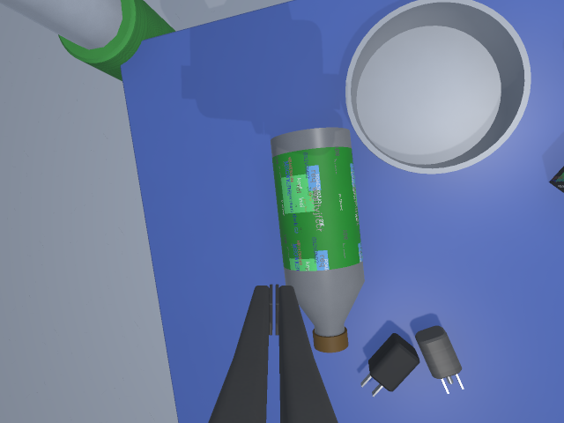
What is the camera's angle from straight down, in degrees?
11
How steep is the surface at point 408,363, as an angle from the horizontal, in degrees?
1
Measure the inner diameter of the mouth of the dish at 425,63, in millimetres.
132
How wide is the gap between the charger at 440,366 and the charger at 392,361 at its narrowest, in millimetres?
4
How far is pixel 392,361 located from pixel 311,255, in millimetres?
125
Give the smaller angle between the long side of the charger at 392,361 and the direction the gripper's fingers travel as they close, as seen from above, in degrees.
53
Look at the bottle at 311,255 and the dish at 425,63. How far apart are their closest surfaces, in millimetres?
4
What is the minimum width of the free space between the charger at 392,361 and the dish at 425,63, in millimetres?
146
